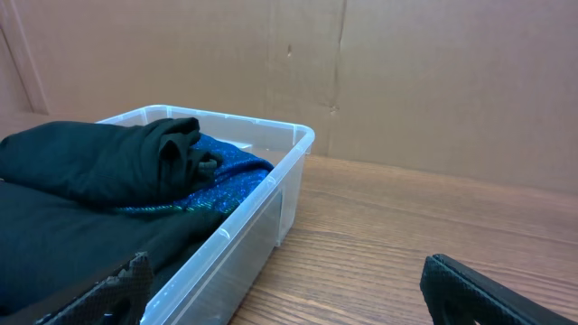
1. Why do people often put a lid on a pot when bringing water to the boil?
A lid keeps heat in, so the water boils sooner.
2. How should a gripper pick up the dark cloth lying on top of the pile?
Pinch a raised fold of the fabric gently and lift it slowly so that it doesn't drag other items along.
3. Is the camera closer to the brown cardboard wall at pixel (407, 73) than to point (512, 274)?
nope
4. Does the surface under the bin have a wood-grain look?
Yes, the surface has a wood-grain look.
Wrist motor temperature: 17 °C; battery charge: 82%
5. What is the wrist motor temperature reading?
The wrist motor temperature is 17 °C.
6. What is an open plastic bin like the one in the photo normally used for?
Storing and carrying things
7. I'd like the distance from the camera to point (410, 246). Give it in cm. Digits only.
38.8
